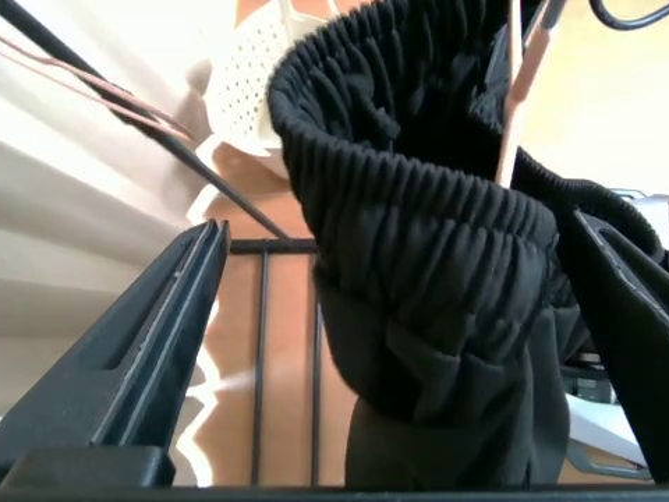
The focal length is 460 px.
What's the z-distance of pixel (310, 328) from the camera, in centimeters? 128.2 centimeters
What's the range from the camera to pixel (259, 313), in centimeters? 132.2 centimeters
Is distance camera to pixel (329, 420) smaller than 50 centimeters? No
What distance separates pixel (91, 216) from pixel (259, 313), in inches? 21.4 inches
